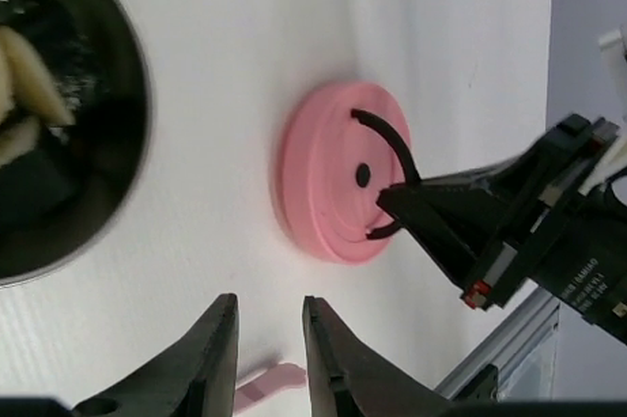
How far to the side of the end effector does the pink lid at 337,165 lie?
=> 3.7 cm right
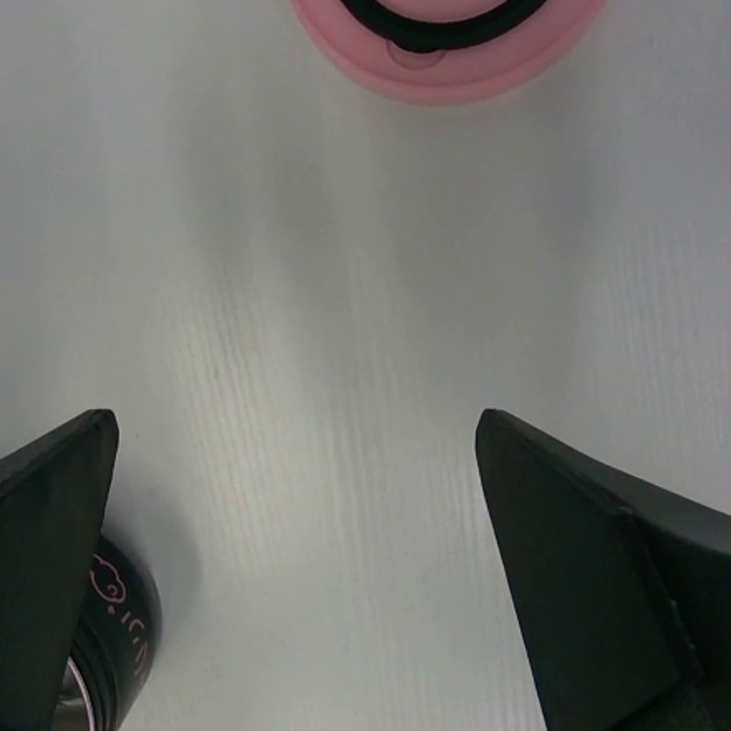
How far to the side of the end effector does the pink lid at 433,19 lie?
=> 4.8 cm right
